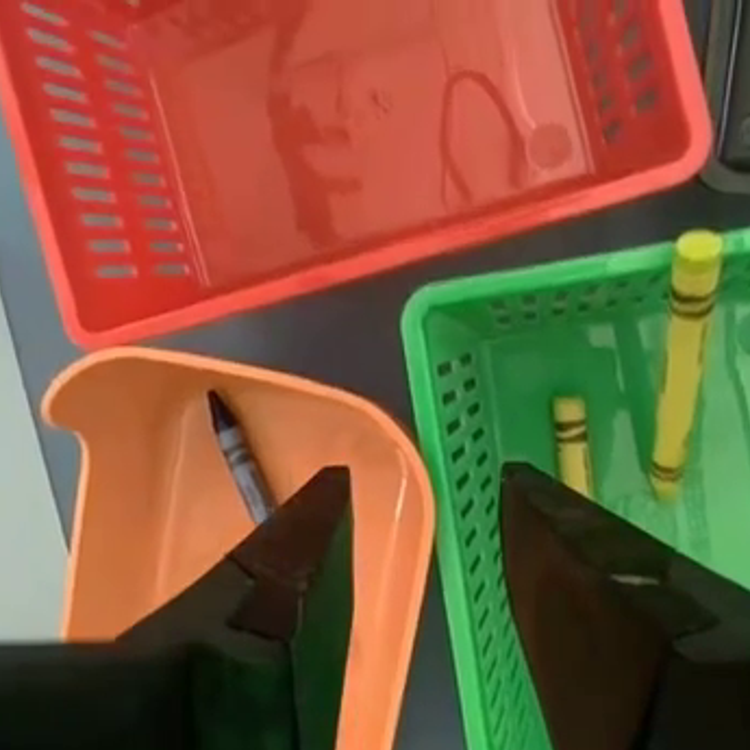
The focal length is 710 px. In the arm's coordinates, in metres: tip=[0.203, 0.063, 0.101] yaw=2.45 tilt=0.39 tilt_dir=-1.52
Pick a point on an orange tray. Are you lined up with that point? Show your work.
Orange tray: pixel (164, 490)
Where the gripper would land: (469, 445)
Error right in the image ~ -0.102 m
Error up in the image ~ -0.025 m
Image right, in the arm's axes = (cos(yaw), sin(yaw)) = (cos(2.45), sin(2.45)) = (-0.770, 0.638)
Image up, in the arm's axes = (-sin(yaw), cos(yaw)) = (-0.638, -0.770)
Move = error right * image right + error up * image up = -0.102 * (-0.770, 0.638) + (-0.025) * (-0.638, -0.770) = (0.094, -0.046) m
New position = tip + move = (0.203, 0.063) + (0.094, -0.046) = (0.297, 0.017) m
Length of the move = sqrt(0.094**2 + (-0.046)**2) = 0.105 m
Lined up (within 0.02 m)? 0.105 >= 0.02, so no
